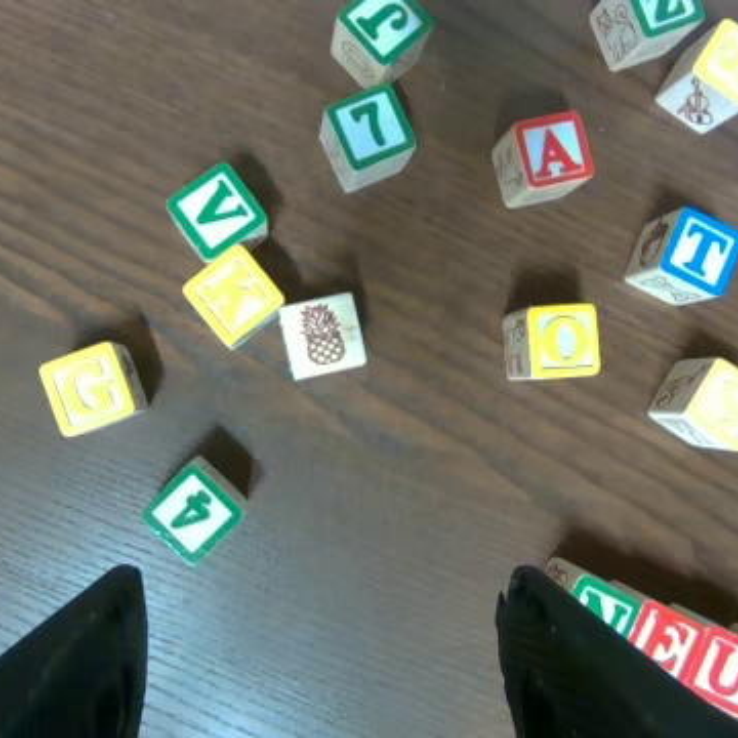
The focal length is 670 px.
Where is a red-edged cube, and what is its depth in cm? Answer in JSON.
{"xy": [544, 152], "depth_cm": 27.6}
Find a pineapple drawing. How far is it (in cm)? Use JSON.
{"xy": [320, 326], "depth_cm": 26.6}
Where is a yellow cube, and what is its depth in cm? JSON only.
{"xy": [234, 296], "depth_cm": 26.5}
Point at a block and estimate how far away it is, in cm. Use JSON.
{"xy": [89, 378], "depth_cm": 26.0}
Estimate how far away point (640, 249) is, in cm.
30.3
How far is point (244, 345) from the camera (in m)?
0.294
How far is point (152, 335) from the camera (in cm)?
29.2
